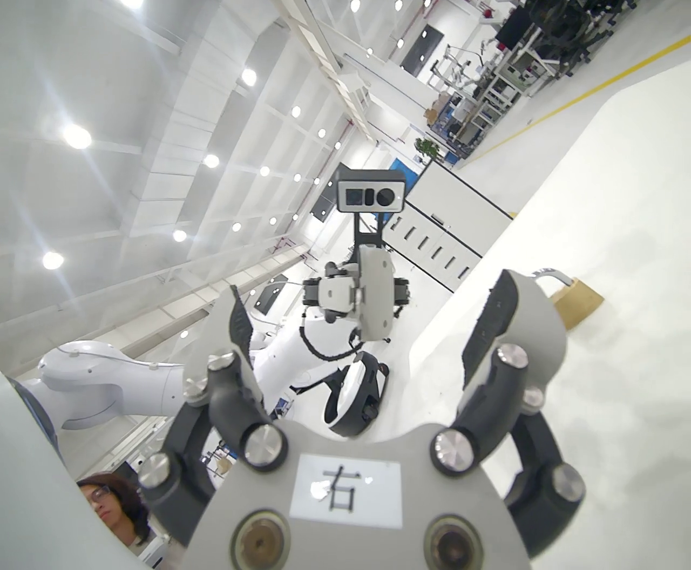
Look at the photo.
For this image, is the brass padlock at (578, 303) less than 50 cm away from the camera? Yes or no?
Yes.
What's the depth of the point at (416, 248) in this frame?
205.6 cm.
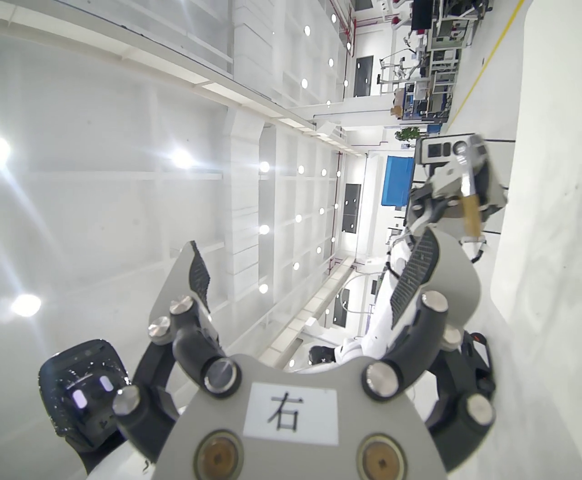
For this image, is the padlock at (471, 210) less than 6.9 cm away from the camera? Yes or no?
No.
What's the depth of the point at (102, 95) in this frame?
287.1 cm.
